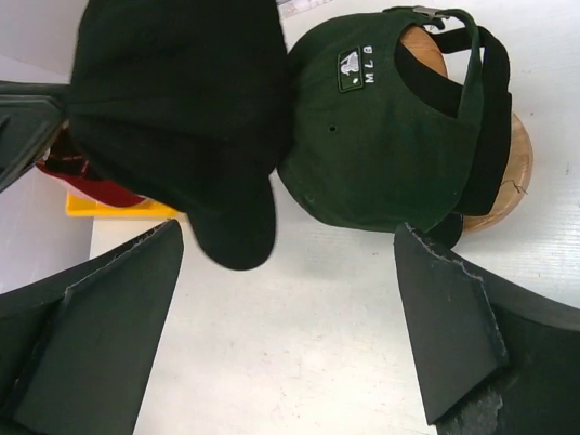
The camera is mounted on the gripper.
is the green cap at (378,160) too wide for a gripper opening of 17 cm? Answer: no
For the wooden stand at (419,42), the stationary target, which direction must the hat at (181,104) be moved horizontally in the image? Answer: right
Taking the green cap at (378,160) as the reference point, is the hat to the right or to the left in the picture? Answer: left
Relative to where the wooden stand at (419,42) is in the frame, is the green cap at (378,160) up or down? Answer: down
